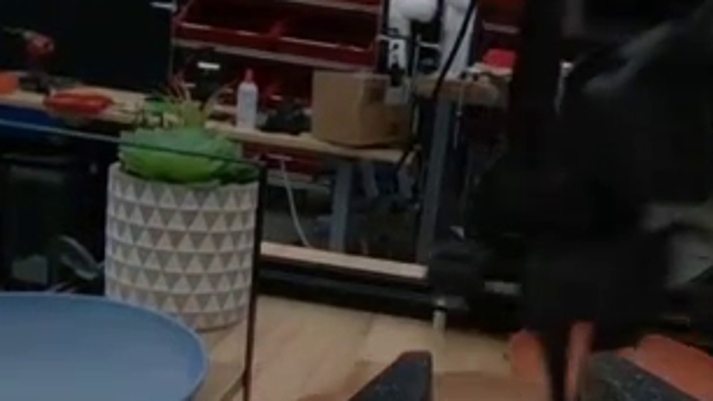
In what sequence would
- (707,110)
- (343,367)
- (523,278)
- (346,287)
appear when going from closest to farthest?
(707,110) < (523,278) < (343,367) < (346,287)

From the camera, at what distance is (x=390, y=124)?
2.59m

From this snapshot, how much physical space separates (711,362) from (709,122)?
1.191ft

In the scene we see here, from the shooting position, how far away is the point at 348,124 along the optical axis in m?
2.54

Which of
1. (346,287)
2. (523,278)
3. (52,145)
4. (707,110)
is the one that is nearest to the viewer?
(707,110)

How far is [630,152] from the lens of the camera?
328 millimetres

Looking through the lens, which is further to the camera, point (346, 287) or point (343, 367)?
point (346, 287)

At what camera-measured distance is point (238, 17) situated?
12.651 feet

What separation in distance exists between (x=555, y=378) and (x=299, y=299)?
0.37 meters

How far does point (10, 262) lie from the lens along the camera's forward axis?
2785 millimetres

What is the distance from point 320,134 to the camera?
2662 mm

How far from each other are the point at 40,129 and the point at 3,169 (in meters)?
0.18

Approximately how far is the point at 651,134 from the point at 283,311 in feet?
1.51

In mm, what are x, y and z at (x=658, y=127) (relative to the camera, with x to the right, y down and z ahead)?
(132, -32, 321)

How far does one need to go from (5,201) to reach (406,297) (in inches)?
91.85

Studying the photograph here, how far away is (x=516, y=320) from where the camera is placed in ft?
2.33

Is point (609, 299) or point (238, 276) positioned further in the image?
point (238, 276)

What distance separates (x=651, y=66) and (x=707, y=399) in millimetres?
371

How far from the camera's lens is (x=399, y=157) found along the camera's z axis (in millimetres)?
2496

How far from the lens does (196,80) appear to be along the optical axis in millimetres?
3455

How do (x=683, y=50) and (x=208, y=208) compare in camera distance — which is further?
(x=208, y=208)

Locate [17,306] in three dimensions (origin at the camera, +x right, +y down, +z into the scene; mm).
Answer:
(-204, 66, 482)

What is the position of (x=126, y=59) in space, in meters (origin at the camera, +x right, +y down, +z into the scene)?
(-1.143, -0.704, 4.063)
